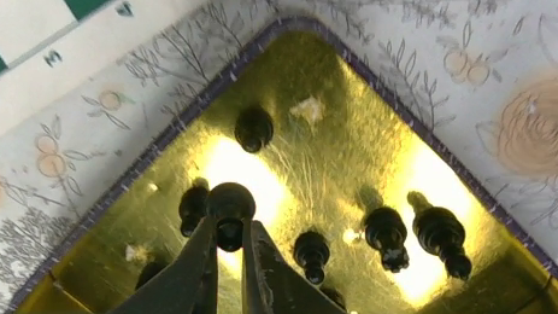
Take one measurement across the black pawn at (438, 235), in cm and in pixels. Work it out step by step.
Real size ≈ 1.8 cm
Edges: (425, 249), (456, 218)
Size in pixels = √((456 - 425)² + (249 - 218)²) = 44 px
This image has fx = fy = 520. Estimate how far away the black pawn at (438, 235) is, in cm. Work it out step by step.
Depth = focal length · real size / size in pixels = 520 · 1.8 / 44 = 21.3 cm
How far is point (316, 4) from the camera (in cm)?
20.1
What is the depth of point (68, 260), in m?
0.24
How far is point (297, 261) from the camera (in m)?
0.23
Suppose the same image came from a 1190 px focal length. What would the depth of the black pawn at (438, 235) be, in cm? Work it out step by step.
Depth = focal length · real size / size in pixels = 1190 · 1.8 / 44 = 48.7 cm
